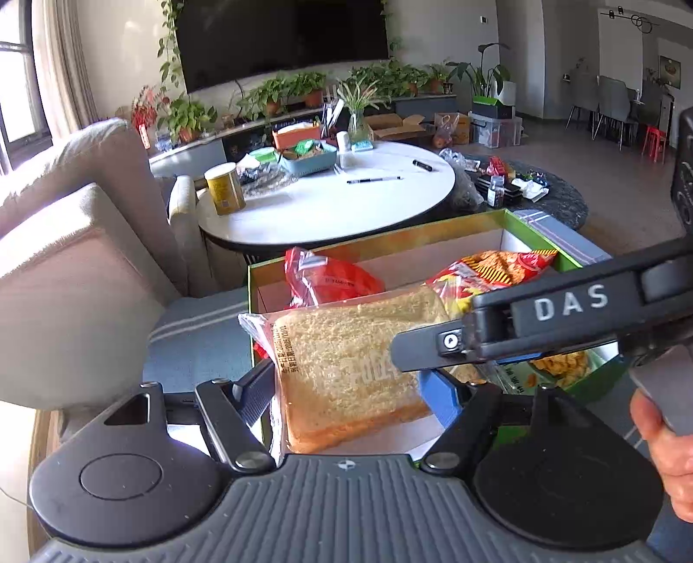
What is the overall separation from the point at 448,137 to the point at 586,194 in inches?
45.75

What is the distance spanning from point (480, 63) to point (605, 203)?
180.3 centimetres

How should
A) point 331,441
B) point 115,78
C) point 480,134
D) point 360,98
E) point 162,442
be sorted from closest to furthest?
point 162,442 < point 331,441 < point 360,98 < point 115,78 < point 480,134

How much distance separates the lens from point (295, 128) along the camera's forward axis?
1.039m

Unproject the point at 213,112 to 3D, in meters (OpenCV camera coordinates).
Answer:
(-0.907, -1.211, 1.845)

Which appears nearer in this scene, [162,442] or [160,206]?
[162,442]

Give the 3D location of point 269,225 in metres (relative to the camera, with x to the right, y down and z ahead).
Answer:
(-0.172, -0.143, 0.697)

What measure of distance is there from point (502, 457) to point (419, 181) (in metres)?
0.823

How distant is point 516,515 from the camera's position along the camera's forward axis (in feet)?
0.132

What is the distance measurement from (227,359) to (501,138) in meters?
2.804

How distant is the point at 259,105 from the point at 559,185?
6.245 ft

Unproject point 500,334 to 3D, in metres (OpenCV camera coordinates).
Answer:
(0.045, 0.013, 0.088)

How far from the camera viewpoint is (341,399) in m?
0.141

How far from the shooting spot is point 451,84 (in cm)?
235.6

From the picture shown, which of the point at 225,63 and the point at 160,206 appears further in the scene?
the point at 225,63

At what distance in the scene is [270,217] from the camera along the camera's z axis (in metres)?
0.727

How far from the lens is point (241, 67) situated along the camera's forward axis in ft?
5.887

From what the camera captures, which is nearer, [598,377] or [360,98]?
[598,377]

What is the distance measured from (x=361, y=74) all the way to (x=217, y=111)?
1117 millimetres

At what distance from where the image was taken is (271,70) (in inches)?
74.61

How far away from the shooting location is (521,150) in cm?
232.3

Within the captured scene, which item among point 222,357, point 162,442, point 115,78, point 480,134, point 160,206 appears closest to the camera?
point 162,442

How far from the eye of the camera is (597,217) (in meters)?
1.461
